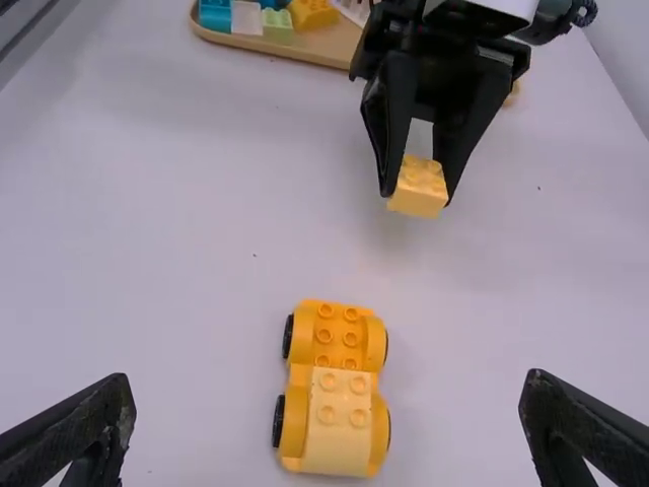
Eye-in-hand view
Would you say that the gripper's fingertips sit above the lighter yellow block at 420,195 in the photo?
no

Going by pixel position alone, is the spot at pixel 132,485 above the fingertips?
no

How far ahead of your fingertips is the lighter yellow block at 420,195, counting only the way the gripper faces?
roughly 6.0 inches

